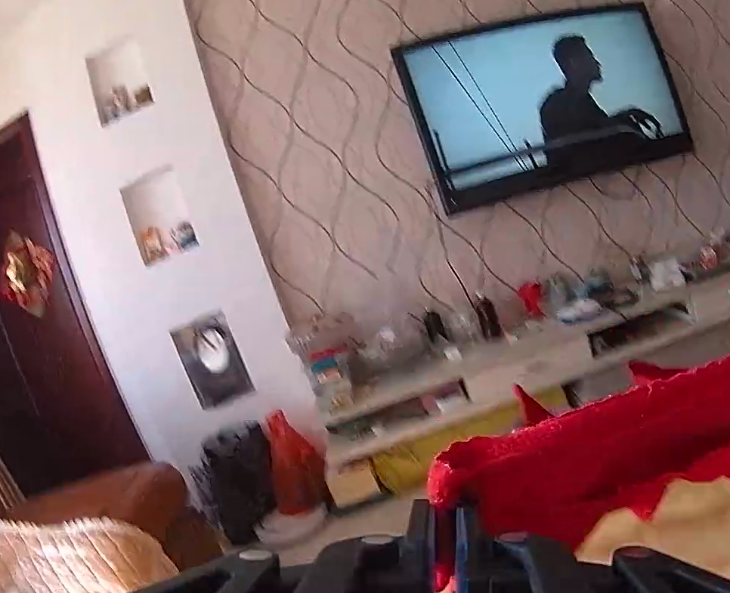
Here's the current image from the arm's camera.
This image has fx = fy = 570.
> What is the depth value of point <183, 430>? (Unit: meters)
2.211
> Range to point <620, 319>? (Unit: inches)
74.2
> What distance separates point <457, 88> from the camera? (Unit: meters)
1.994
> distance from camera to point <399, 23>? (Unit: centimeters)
204.9
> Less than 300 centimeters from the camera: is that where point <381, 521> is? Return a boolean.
true
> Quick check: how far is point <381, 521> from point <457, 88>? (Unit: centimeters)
160.9
